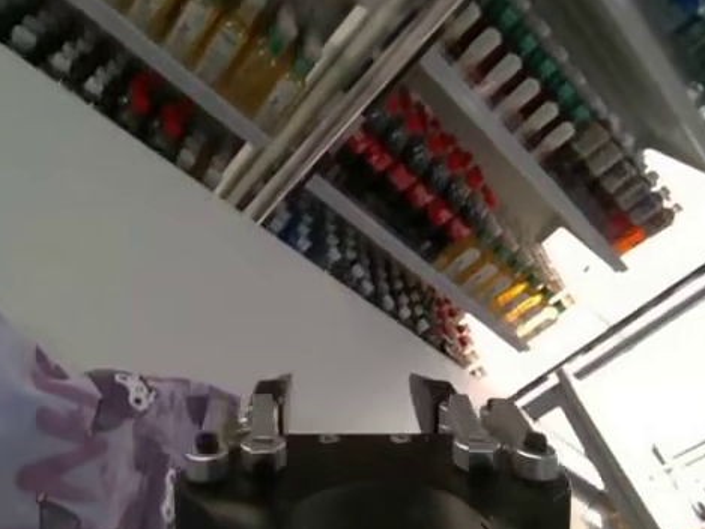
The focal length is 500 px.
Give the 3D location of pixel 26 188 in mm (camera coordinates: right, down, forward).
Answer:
(-242, -56, 353)

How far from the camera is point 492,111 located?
114.2cm

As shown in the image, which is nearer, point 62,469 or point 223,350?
point 62,469

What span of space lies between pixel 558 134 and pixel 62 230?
1116 millimetres

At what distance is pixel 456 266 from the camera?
1320 millimetres

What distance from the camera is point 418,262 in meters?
1.260

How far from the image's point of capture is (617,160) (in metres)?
1.246

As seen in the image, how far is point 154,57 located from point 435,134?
2.151 feet

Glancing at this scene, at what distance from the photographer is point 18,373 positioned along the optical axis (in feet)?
0.836

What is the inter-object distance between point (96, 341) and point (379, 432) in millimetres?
290

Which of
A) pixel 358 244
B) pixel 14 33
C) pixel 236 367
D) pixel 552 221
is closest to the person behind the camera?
pixel 236 367

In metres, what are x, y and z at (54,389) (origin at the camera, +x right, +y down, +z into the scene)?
(-0.164, 0.069, 0.262)

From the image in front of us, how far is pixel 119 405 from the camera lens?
287 mm

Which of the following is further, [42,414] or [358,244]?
[358,244]

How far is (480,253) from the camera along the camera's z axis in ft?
4.284

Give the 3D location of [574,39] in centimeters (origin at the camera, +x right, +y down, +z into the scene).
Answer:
(59.3, -60.0, 135.8)

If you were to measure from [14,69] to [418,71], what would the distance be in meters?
1.072

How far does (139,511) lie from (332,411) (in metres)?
0.224

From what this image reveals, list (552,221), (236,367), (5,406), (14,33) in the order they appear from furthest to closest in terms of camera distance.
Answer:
(552,221) → (14,33) → (236,367) → (5,406)

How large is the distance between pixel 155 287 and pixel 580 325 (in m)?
1.621

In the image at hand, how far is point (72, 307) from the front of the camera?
31.7cm

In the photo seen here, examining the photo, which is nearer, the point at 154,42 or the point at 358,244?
the point at 154,42

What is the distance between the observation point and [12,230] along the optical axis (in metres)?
0.320
